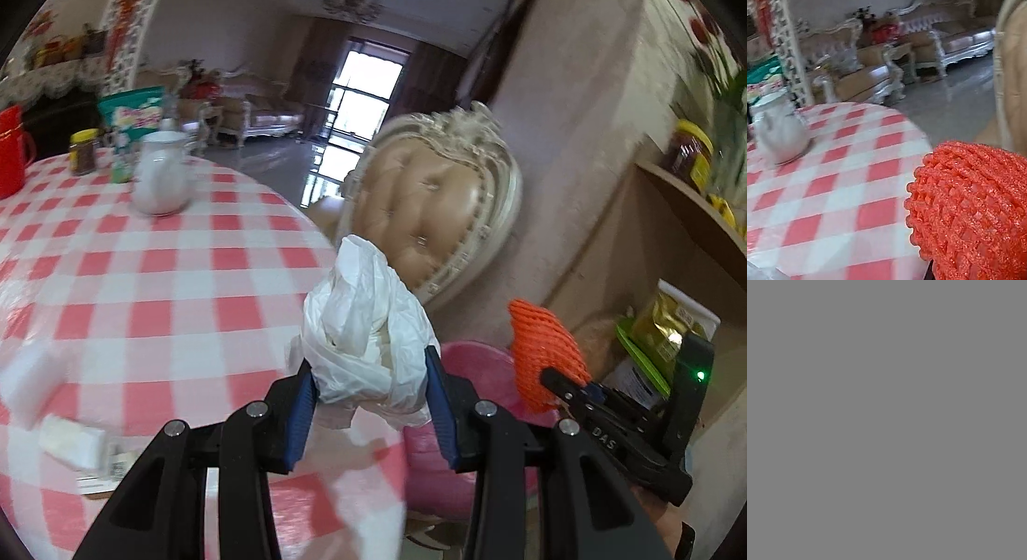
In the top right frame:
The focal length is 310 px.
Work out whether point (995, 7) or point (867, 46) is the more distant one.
Point (995, 7).
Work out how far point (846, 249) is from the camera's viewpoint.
About 1.1 feet.
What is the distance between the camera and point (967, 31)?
About 15.4 feet.
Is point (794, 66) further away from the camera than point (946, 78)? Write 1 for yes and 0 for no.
0
